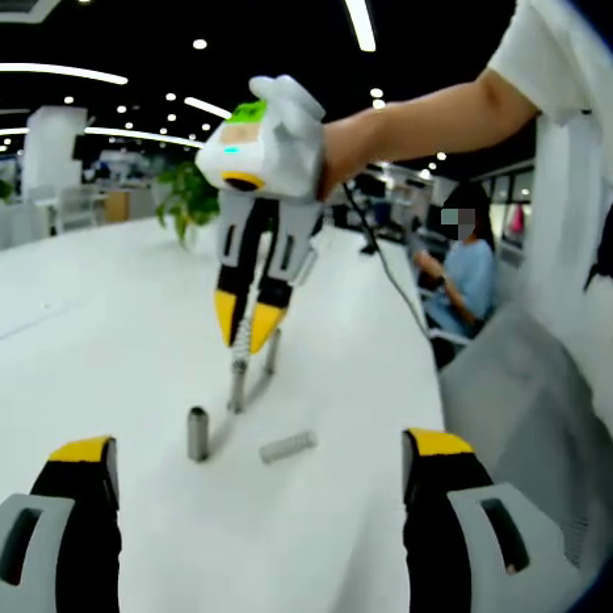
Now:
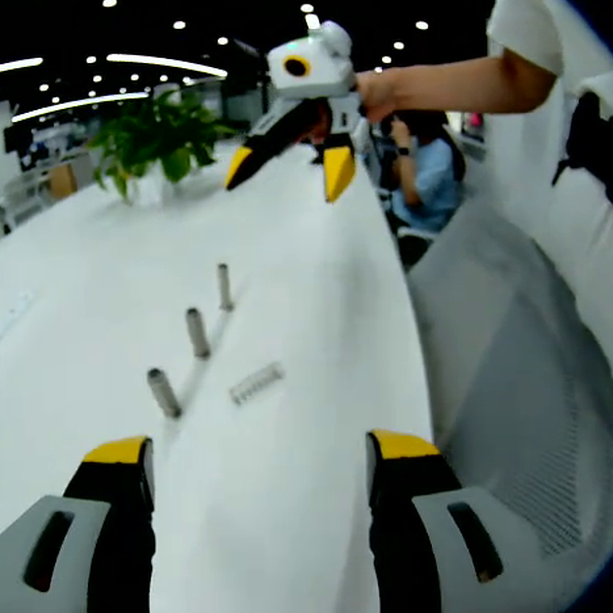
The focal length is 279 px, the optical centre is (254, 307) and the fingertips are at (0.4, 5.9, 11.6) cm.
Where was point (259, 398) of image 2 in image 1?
[288, 462]
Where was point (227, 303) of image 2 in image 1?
[270, 367]
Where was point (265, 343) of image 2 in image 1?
[301, 412]
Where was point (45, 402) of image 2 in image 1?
[61, 404]
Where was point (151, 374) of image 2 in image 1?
[193, 412]
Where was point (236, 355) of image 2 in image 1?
[271, 417]
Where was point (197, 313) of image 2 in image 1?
[244, 367]
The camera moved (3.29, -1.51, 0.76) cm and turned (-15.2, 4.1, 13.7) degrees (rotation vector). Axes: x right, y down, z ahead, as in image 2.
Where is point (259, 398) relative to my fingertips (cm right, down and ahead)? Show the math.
Same point in image 1: (288, 462)
Lens distortion: too large to triangulate
Depth ≈ 23.6 cm
Right of the camera ≈ 0.4 cm
Down from the camera ≈ 8.0 cm
Offset = (right, down, depth) - fingertips = (0.4, 8.0, 23.6) - (0.4, 5.9, 11.6) = (0.0, 2.1, 12.0) cm
Would closing now pinch that exact spot? no
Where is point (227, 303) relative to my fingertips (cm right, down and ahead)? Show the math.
Same point in image 1: (270, 367)
Lens distortion: small
Without the rotation = (270, 367) rotated by (15.2, -4.1, -13.7) degrees = (255, 290)
Disparity in x = 255 - 227 = 28 px
Pixels from centre = 255 - 254 = 1 px
Depth = (focal length * move right - pixels from centre * move ahead) / disparity = (279 * 3.29 - 1 * 0.76) / 28 = (917.91 - 0.76) / 28 = 917.15 / 28 = 32.8 cm
Right of the camera = (x - centre x) * depth / focal length = (227 - 254) * 32.8 / 279 = -3.2 cm
Down from the camera = (y - centre y) * depth / focal length = (303 - 307) * 32.8 / 279 = -0.5 cm
Offset = (right, down, depth) - fingertips = (-3.2, -0.5, 32.8) - (0.4, 5.9, 11.6) = (-3.6, -6.4, 21.2) cm
Would closing now pinch that exact spot? no
